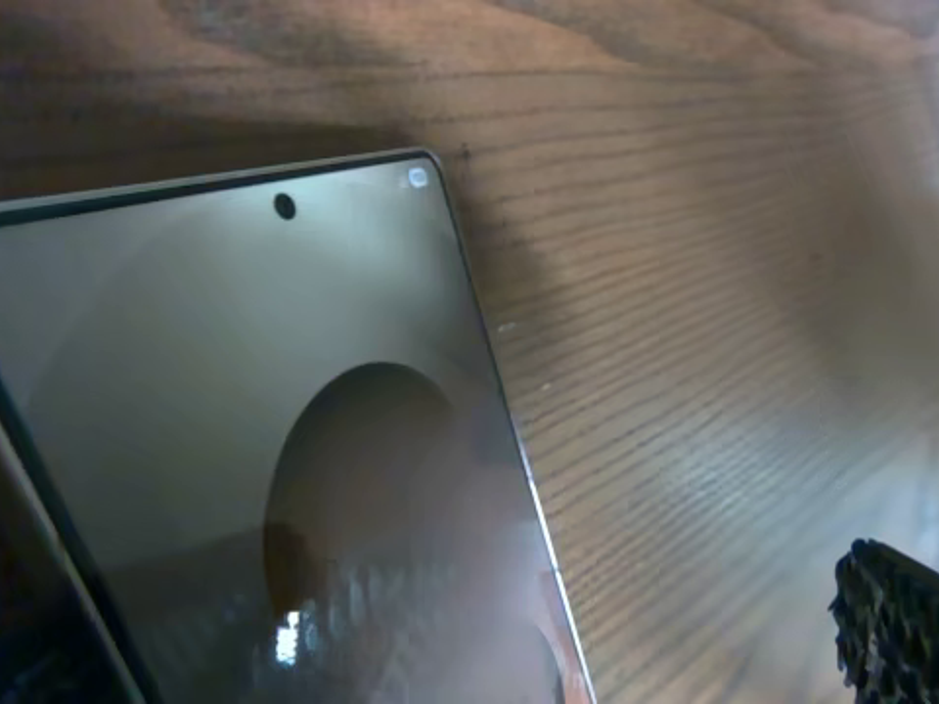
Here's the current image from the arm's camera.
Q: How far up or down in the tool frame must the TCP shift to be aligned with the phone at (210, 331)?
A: up by 1.5 inches
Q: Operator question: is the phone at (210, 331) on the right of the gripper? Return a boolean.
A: false
